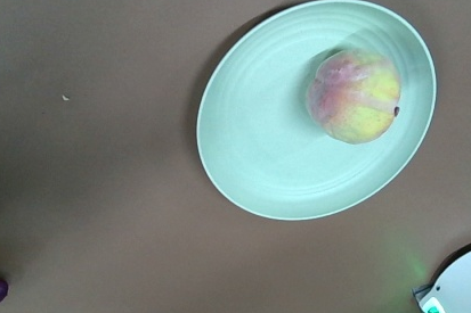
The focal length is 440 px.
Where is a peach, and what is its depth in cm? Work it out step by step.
Position in the image: (355, 97)
Edges: (340, 139), (368, 52)
Span in pixels = sqrt((368 - 340)^2 + (139 - 52)^2) = 91 px
Physical span: about 7.1 cm
Depth = focal length * physical span / span in pixels = 440 * 7.1 / 91 = 34.3 cm
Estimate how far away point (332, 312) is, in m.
0.621
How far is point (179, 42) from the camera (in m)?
0.354
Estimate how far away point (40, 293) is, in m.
0.478
